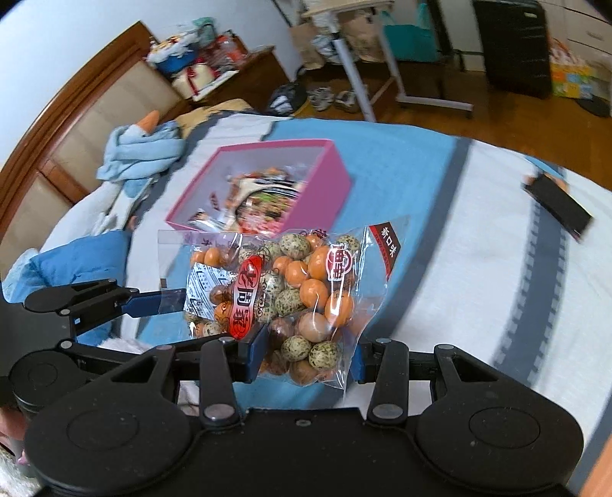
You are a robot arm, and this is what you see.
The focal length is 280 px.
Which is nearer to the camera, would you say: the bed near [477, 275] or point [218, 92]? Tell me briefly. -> Should be the bed near [477, 275].
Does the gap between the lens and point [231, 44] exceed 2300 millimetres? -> no
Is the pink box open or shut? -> The pink box is open.
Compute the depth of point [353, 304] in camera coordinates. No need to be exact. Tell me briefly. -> About 130 millimetres.
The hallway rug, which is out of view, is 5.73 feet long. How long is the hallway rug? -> The hallway rug is 5.73 feet long.
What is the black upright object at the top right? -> A black suitcase.
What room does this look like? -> It looks like a bedroom.
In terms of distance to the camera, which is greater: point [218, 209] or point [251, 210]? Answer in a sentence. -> I'd go with point [218, 209].
